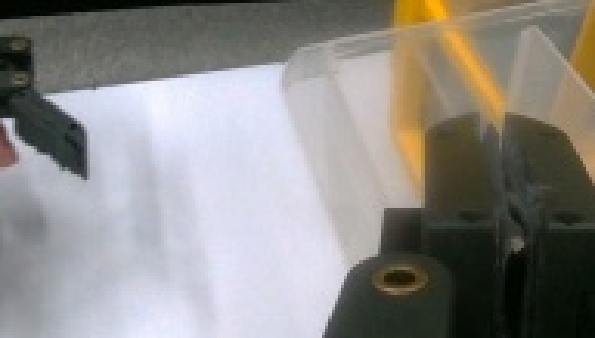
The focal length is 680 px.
how far behind the point at (215, 317), depth-wise, is the point at (159, 10)? Answer in cm. The depth gap between the point at (215, 317) and the farther point at (159, 10) is 114.1 centimeters.
What's the camera depth reading for the point at (206, 289)? Answer in cm. As far as I can tell, the point at (206, 289) is 36.7 centimeters from the camera.
How much extra distance from the camera does the point at (156, 153) have compared with the point at (271, 299)? Answer in cm. The point at (156, 153) is farther from the camera than the point at (271, 299) by 6.9 centimeters.
Which is farther from the spot the photo was taken from, the point at (193, 137) or the point at (271, 317)? In terms of distance to the camera, between the point at (193, 137) and the point at (271, 317) the larger belongs to the point at (193, 137).
Based on this photo, what's the distance between the point at (156, 153) and the point at (271, 299)? Answer in cm. In the real scene, the point at (156, 153) and the point at (271, 299) are separated by 12.6 centimeters, point to point.
